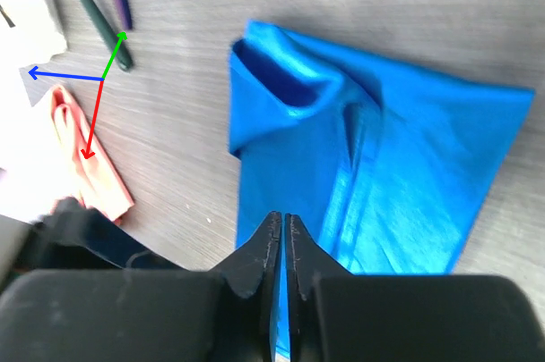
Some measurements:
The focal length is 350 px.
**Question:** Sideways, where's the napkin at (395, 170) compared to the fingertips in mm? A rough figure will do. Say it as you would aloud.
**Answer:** fifty-seven millimetres right

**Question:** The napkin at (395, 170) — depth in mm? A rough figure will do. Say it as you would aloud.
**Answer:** one hundred eighty millimetres

